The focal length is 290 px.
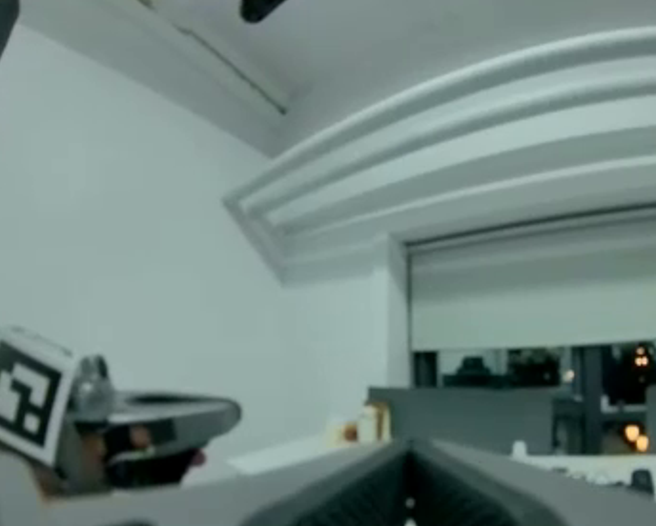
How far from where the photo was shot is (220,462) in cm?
132.7

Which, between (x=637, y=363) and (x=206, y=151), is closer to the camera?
(x=637, y=363)

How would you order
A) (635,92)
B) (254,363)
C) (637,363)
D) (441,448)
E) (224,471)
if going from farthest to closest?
(254,363)
(224,471)
(637,363)
(635,92)
(441,448)

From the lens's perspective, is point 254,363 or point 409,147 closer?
point 409,147

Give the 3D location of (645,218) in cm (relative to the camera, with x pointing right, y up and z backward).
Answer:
(134.7, 26.5, -77.5)

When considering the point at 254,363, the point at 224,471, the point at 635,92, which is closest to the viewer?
the point at 635,92

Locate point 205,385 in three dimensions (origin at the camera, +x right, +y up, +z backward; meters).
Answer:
(-0.664, -0.610, -1.423)

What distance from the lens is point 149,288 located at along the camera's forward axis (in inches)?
53.82

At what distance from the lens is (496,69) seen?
730 mm

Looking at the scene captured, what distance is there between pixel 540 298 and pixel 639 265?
18.97 inches

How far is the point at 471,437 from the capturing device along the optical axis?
854 millimetres

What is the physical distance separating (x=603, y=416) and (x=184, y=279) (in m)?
2.127

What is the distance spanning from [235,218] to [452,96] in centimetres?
140.3

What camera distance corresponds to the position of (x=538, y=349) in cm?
104.6

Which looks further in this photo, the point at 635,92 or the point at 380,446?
the point at 635,92

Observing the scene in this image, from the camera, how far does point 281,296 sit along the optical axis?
194.2 cm

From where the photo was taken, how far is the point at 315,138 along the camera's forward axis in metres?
1.244

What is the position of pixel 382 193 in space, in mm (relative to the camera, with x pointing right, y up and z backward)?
(277, 375, -1509)

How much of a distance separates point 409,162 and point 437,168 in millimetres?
179

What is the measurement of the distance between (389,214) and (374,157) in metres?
0.366

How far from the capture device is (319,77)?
229.2 cm

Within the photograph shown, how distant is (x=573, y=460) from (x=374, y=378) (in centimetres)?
94.1

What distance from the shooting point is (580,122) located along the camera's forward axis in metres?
0.836
